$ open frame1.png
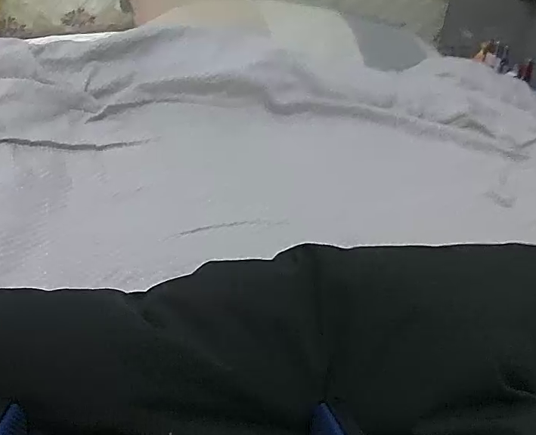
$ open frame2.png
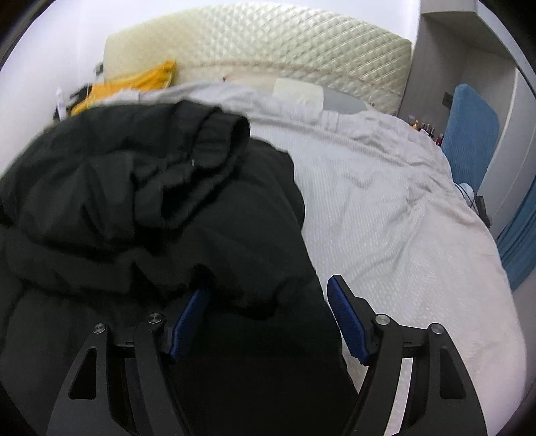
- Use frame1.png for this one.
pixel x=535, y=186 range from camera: 597 mm
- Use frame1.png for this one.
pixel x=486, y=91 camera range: 815 mm
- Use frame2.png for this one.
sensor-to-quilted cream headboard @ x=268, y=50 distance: 717 mm
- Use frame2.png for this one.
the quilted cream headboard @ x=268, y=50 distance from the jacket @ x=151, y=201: 1003 mm
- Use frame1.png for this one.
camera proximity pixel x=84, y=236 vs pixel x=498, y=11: pixel x=84, y=236
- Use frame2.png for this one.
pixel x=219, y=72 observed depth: 797 mm
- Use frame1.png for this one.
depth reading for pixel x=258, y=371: 131 mm
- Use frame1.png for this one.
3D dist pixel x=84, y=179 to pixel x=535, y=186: 590 mm
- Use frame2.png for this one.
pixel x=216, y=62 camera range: 765 mm
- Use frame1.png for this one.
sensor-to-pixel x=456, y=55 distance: 1291 mm
